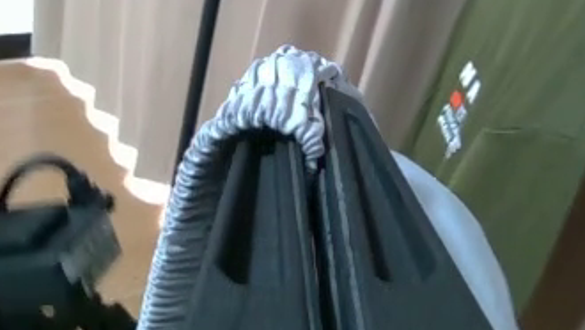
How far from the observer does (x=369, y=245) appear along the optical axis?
9.2 cm

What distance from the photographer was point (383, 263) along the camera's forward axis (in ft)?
0.292

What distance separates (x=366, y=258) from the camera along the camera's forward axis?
0.292 feet

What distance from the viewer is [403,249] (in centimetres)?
9.1

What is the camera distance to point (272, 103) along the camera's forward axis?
0.380ft

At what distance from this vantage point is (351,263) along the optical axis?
0.088 metres
